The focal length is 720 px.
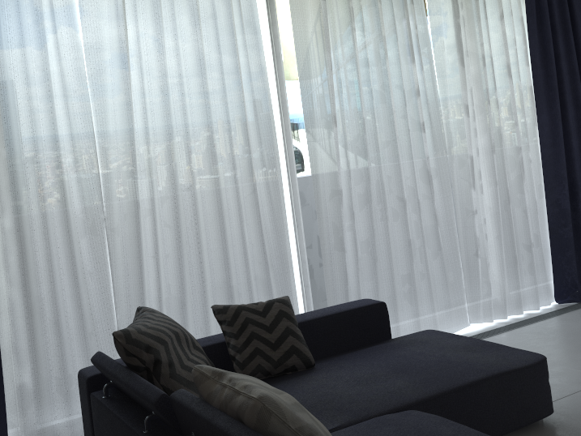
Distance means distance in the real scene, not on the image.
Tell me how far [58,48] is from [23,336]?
148 cm

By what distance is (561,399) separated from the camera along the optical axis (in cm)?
362

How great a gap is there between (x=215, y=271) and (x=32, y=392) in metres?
1.15

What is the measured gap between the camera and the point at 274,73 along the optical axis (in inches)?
174

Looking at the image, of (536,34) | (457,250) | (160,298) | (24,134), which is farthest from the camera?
(536,34)

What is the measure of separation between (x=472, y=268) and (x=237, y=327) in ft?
7.37

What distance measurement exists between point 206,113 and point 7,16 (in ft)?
3.86

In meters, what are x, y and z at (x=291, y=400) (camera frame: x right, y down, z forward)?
(0.00, 0.53, 2.14)

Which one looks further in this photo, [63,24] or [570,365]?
[570,365]

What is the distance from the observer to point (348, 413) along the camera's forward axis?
2.87 metres

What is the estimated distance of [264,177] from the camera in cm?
428

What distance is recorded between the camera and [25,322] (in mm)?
3603

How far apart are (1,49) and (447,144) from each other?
9.66ft

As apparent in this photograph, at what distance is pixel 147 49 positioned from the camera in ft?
13.0

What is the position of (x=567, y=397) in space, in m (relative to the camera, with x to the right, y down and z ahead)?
(1.35, 0.87, 3.64)

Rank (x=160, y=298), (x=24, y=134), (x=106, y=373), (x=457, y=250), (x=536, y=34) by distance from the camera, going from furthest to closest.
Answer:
1. (x=536, y=34)
2. (x=457, y=250)
3. (x=160, y=298)
4. (x=24, y=134)
5. (x=106, y=373)

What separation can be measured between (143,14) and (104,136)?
74 cm

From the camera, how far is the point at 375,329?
12.8 ft

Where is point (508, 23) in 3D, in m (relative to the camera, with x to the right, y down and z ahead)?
(1.62, -1.45, 5.26)

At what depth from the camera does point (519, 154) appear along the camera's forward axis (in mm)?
5245

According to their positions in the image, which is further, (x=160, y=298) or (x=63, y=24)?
(x=160, y=298)

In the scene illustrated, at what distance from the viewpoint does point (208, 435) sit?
2.17 metres
